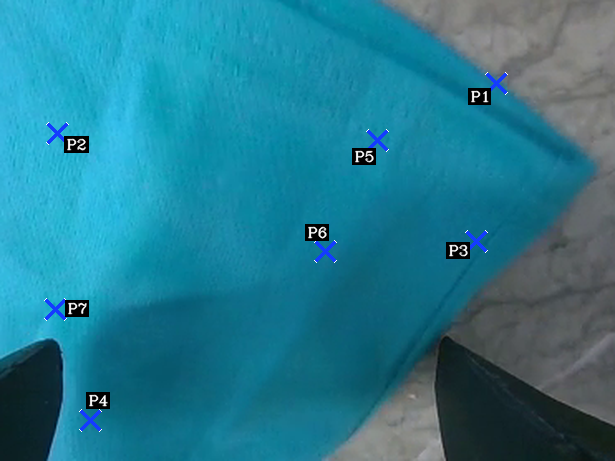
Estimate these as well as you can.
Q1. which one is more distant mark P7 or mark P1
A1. Mark P7

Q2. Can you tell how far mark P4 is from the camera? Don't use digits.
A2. Sixteen centimetres

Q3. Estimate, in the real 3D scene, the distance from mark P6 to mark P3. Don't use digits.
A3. Three centimetres

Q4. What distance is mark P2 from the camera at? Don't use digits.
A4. Sixteen centimetres

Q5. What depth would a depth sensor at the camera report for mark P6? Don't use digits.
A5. Fifteen centimetres

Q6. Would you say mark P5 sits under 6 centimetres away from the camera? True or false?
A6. False

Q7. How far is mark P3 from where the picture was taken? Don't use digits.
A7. Fourteen centimetres

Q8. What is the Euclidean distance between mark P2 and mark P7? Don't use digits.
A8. Five centimetres

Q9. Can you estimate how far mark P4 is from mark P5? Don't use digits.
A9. Ten centimetres

